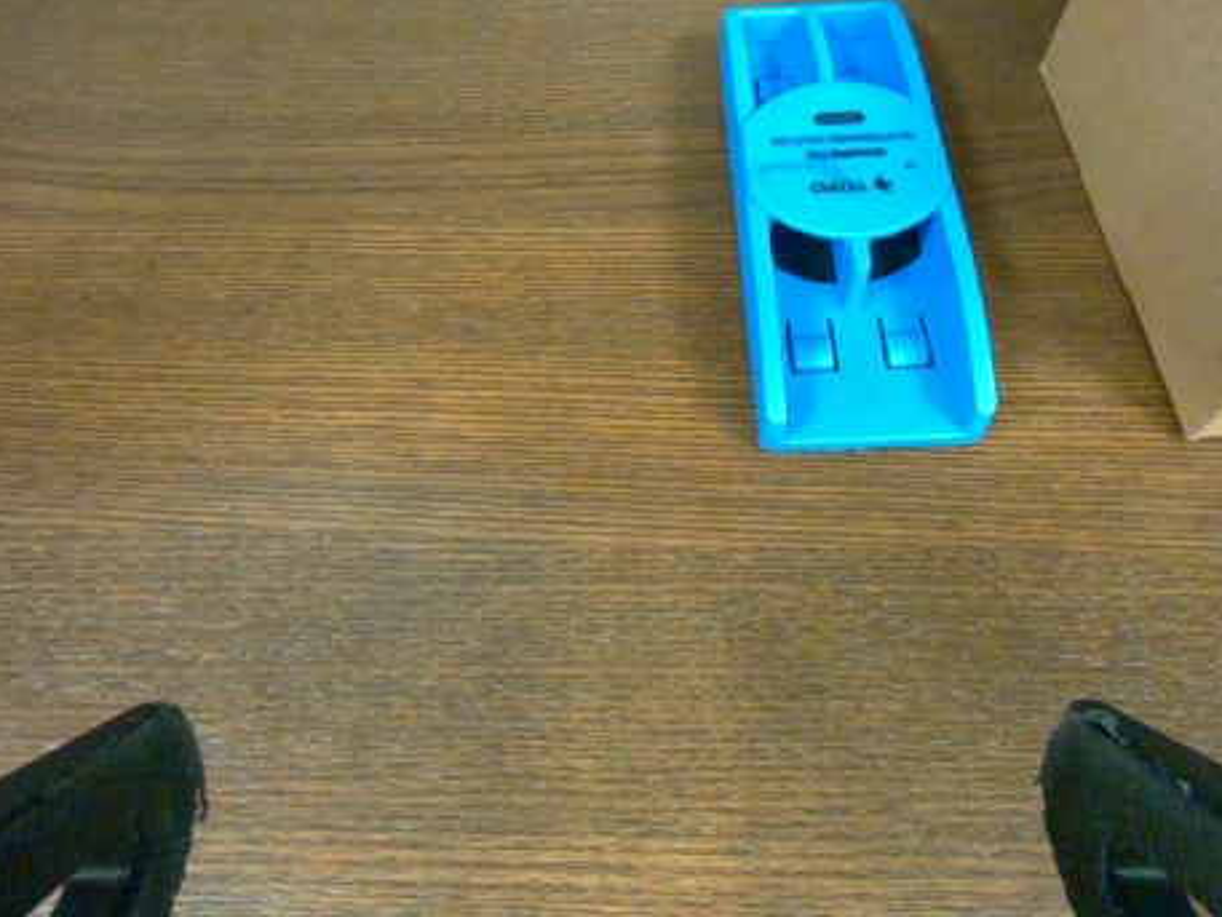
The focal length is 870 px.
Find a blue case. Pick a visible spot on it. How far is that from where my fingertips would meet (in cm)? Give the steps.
Where the fingertips would meet: at (624, 744), depth ≈ 9.5 cm
Blue case: at (873, 351), depth ≈ 20.6 cm
Ahead = object depth − fingertip depth = 20.6 − 9.5 = 11.1 cm
Right of the fingertips ≈ 5.8 cm
Down from the fingertips ≈ -5.4 cm
Total distance = √(ahead² + right² + down²) = √(11.1² + 5.8² + (-5.4)²) = 13.6 cm
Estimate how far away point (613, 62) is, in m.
0.274
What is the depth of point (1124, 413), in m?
0.208
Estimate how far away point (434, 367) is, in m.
0.222
